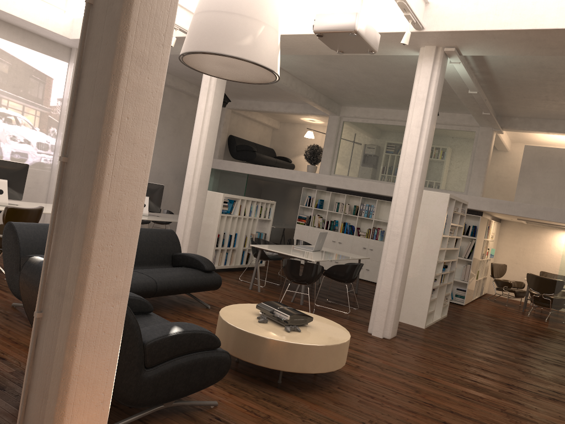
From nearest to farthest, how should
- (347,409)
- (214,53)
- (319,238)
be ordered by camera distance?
(347,409) < (214,53) < (319,238)

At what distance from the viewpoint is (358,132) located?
52.1 feet

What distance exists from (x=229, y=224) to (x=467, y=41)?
21.6 feet

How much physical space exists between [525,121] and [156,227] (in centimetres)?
1193

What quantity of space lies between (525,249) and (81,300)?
54.7 ft

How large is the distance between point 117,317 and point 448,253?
9685 millimetres

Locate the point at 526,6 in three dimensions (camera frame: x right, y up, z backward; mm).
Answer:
(3425, 2890, -6880)

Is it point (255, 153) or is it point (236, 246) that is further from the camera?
point (255, 153)

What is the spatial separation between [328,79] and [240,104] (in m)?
5.88

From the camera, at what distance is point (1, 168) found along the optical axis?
31.0 feet

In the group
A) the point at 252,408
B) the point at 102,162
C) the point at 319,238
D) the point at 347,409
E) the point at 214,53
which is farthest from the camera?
the point at 319,238

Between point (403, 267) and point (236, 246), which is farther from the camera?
point (236, 246)

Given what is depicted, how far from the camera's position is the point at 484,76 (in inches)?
408

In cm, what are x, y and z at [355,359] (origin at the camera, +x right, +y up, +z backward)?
(102, -207, -690)

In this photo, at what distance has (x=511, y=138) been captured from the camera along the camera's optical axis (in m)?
16.3

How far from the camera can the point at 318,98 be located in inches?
576

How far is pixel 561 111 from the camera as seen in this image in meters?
12.0

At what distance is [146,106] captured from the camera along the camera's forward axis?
2992 millimetres

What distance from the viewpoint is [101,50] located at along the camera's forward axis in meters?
2.84

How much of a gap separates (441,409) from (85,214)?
4613mm

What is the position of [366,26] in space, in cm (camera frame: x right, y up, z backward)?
(96, 211, -557)

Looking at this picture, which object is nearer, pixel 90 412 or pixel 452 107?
pixel 90 412

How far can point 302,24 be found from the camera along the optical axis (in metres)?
8.72
